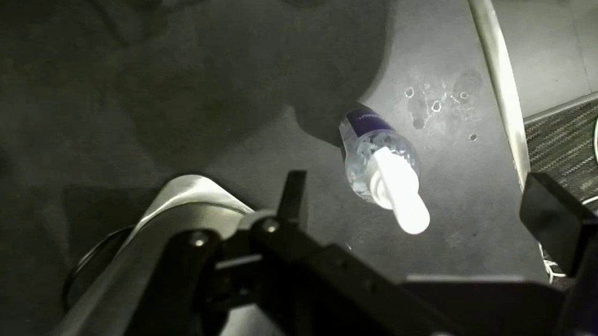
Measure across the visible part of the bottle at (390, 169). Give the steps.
Actual span ≈ 4.4 cm
Edge pixels: (347, 179), (417, 164)
Span in the image = √((417 − 347)² + (179 − 164)²) = 72 px
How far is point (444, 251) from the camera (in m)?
0.42
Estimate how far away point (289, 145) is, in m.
0.39
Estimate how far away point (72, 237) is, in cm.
39.3
